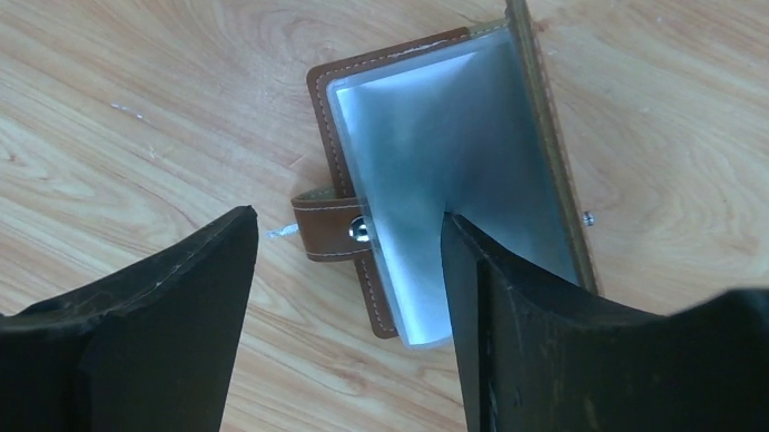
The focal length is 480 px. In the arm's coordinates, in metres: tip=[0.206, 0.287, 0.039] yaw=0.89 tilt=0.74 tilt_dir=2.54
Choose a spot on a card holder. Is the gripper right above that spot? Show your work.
Card holder: pixel (329, 212)
Where the gripper would land: (348, 215)
Offset right in the image ≈ -0.007 m
Offset up in the image ≈ 0.001 m
Image right, in the arm's axes = (cos(yaw), sin(yaw)) = (cos(0.89), sin(0.89)) = (0.629, 0.777)
Image up, in the arm's axes = (-sin(yaw), cos(yaw)) = (-0.777, 0.629)
Move = offset right * image right + offset up * image up = -0.007 * (0.629, 0.777) + 0.001 * (-0.777, 0.629) = (-0.005, -0.005) m
Goal = tip + move = (0.206, 0.287) + (-0.005, -0.005) = (0.201, 0.282) m
Distance to move = sqrt((-0.005)^2 + (-0.005)^2) = 0.007 m
Lined up (within 0.02 m)? 0.007 < 0.02, so yes
